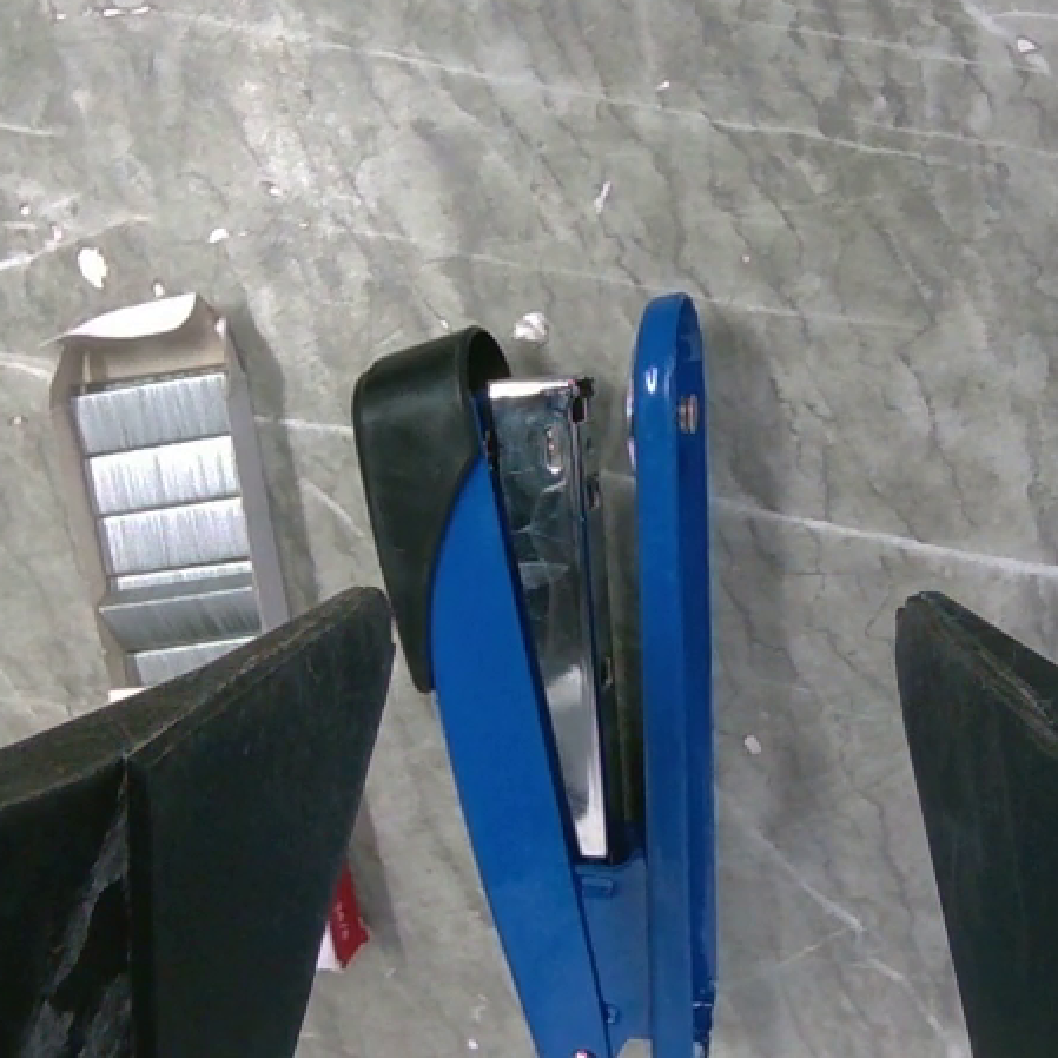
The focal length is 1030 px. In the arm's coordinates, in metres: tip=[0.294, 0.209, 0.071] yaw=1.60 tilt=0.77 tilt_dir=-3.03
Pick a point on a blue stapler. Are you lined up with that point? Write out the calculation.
Blue stapler: pixel (576, 734)
Going straight down, the gripper lands at: (661, 579)
Offset right in the picture ≈ -0.018 m
Offset up in the picture ≈ -0.031 m
Picture right, in the arm's axes = (cos(yaw), sin(yaw)) = (cos(1.60), sin(1.60)) = (-0.029, 1.000)
Picture up, in the arm's axes = (-sin(yaw), cos(yaw)) = (-1.000, -0.029)
Move = offset right * picture right + offset up * picture up = -0.018 * (-0.029, 1.000) + (-0.031) * (-1.000, -0.029) = (0.032, -0.017) m
Target = tip + move = (0.294, 0.209) + (0.032, -0.017) = (0.326, 0.192) m
Length of the move = sqrt(0.032^2 + (-0.017)^2) = 0.036 m
Lined up (within 0.02 m)? 0.036 >= 0.02, so no
